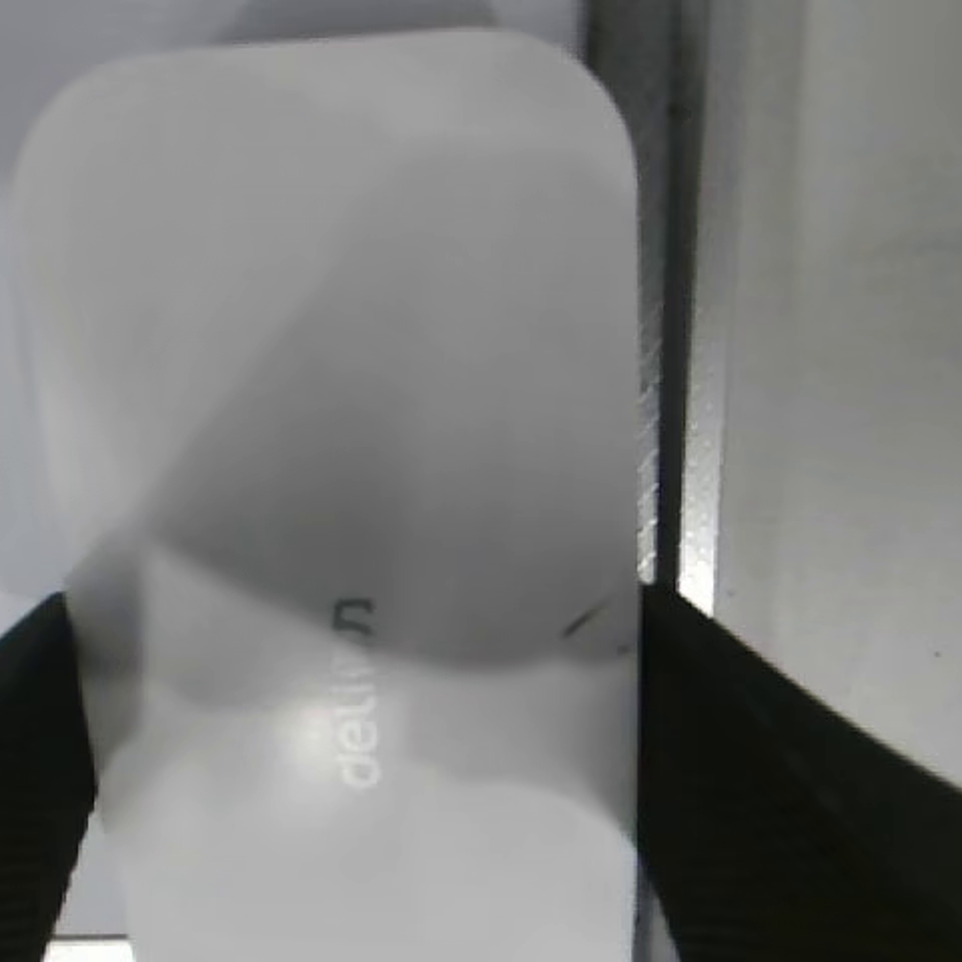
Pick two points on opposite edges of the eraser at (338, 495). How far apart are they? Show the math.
Real size ~ 5.8 cm
Endpoints: (65, 500), (636, 491)
Apparent size = sqrt((636 - 65)**2 + (500 - 491)**2) = 571 px
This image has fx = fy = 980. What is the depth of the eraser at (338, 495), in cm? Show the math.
Distance = focal length * real size / apparent size = 980 * 5.8 / 571 = 10.0 cm
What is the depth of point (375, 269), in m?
0.095
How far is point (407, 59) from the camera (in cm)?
9.2
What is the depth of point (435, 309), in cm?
9.5
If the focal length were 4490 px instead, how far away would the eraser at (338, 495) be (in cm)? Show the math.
Distance = focal length * real size / apparent size = 4490 * 5.8 / 571 = 45.6 cm
